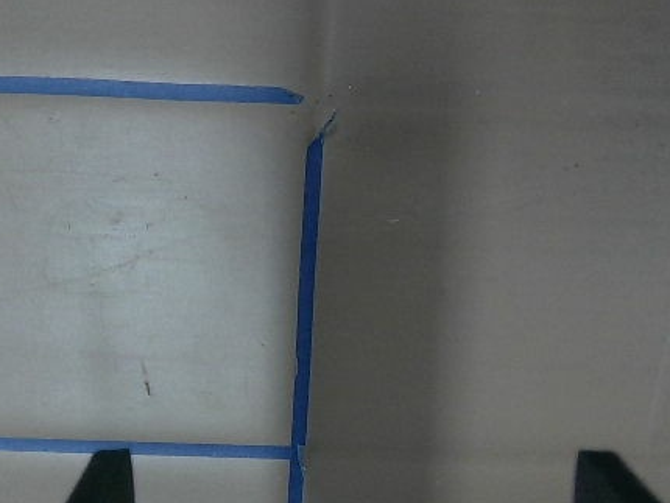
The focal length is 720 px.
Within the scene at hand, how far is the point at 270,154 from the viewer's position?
434 millimetres

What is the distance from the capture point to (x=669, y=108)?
1.470 ft

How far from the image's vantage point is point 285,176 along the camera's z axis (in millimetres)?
439

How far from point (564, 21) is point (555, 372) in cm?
22.3

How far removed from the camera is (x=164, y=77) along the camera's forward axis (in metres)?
0.417

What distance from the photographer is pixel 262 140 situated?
1.416 ft

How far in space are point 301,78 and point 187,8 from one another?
7.7 centimetres

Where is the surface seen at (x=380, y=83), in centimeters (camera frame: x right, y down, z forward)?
(2.7, -10.0, 42.9)

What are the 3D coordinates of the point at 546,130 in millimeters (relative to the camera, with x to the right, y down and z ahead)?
(127, -74, 445)

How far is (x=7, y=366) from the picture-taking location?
45.6cm

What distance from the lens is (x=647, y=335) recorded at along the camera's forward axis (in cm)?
48.7

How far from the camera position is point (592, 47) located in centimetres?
43.4

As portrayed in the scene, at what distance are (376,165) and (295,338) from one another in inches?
4.83

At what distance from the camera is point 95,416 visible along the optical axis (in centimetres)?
47.0

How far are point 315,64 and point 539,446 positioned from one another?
0.966ft

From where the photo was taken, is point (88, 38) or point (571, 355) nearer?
point (88, 38)

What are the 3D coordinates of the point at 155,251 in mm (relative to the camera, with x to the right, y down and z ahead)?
(-112, 0, 444)

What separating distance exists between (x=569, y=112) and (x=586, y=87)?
0.017 meters

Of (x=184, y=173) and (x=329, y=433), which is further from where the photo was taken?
(x=329, y=433)

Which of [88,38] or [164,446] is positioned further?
[164,446]

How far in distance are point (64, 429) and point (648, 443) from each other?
39.3cm
